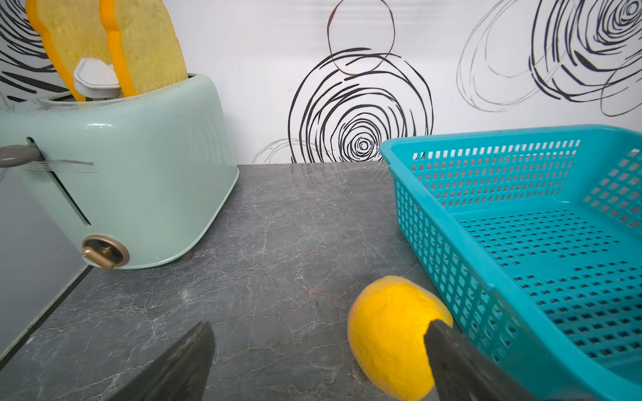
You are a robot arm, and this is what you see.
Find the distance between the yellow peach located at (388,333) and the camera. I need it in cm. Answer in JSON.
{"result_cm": 14.0}
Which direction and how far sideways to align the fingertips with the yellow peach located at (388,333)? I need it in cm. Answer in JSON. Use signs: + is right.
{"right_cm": 4.4}
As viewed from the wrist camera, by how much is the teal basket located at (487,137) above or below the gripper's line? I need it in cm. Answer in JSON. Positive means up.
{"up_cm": 2.7}
